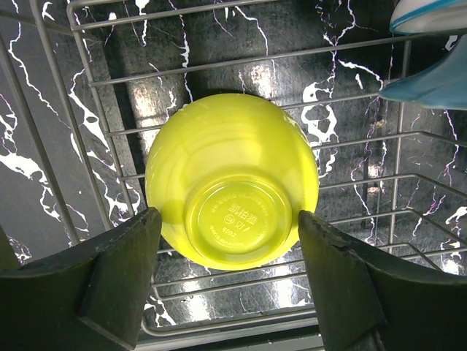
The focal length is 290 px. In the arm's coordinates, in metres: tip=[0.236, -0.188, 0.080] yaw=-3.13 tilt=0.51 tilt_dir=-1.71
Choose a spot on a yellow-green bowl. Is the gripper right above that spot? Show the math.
Yellow-green bowl: pixel (232, 172)
Where the gripper would land: (230, 215)
Gap right in the picture ≈ -0.001 m
Gap up in the picture ≈ 0.028 m
Picture right, in the arm's axes = (cos(yaw), sin(yaw)) = (cos(-3.13), sin(-3.13)) = (-1.000, -0.012)
Picture up, in the arm's axes = (-sin(yaw), cos(yaw)) = (0.012, -1.000)
Move = gap right × picture right + gap up × picture up = -0.001 × (-1.000, -0.012) + 0.028 × (0.012, -1.000) = (0.001, -0.028) m
Goal = tip + move = (0.236, -0.188) + (0.001, -0.028) = (0.237, -0.216) m
Distance to move = √(0.001² + (-0.028)²) = 0.028 m
Lined up (within 0.02 m)? 0.028 ≥ 0.02, so no
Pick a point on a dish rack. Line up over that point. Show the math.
Dish rack: pixel (182, 289)
Where the gripper would land: (230, 215)
Gap right in the picture ≈ -0.037 m
Gap up in the picture ≈ -0.114 m
Picture right, in the arm's axes = (cos(yaw), sin(yaw)) = (cos(-3.13), sin(-3.13)) = (-1.000, -0.012)
Picture up, in the arm's axes = (-sin(yaw), cos(yaw)) = (0.012, -1.000)
Move = gap right × picture right + gap up × picture up = -0.037 × (-1.000, -0.012) + (-0.114) × (0.012, -1.000) = (0.036, 0.114) m
Goal = tip + move = (0.236, -0.188) + (0.036, 0.114) = (0.272, -0.074) m
Distance to move = √(0.036² + 0.114²) = 0.120 m
Lined up to begin with (within 0.02 m)? 0.120 ≥ 0.02, so no
